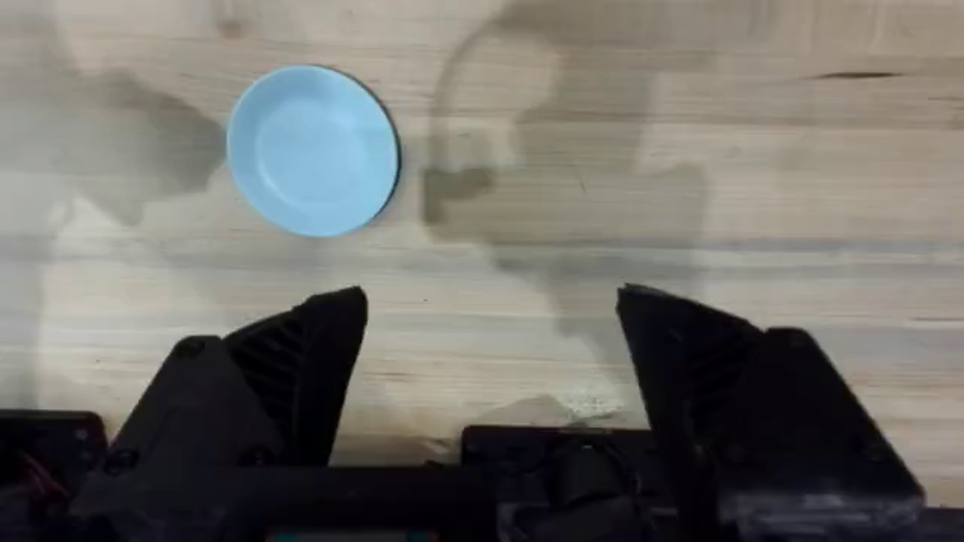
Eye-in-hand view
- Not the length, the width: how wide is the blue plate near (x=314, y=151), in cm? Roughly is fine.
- Looks like 12 cm.
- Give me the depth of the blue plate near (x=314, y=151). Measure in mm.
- 374 mm, roughly.
